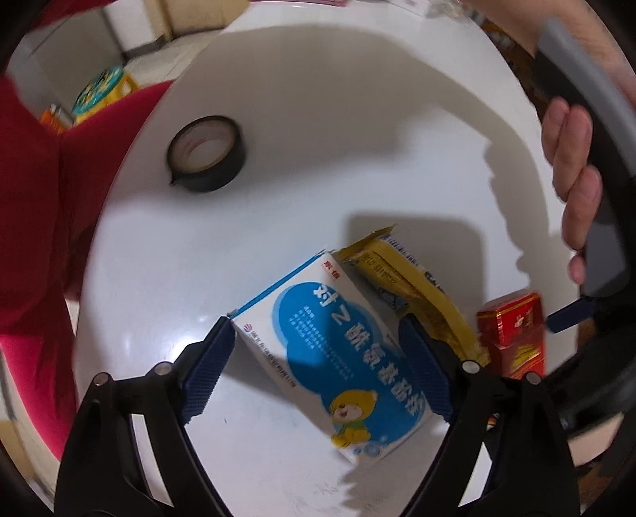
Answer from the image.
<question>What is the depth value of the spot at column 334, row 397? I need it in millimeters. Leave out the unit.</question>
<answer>101</answer>
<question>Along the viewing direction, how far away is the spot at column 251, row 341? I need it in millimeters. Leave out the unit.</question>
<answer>108</answer>
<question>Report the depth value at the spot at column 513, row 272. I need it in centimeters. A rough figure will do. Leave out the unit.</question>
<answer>15</answer>
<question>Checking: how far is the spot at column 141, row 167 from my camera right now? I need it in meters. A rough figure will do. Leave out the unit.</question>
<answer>0.15</answer>
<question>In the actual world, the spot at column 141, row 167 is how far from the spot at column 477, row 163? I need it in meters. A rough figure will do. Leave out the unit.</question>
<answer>0.28</answer>
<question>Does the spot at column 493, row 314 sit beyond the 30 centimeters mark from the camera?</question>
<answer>no</answer>
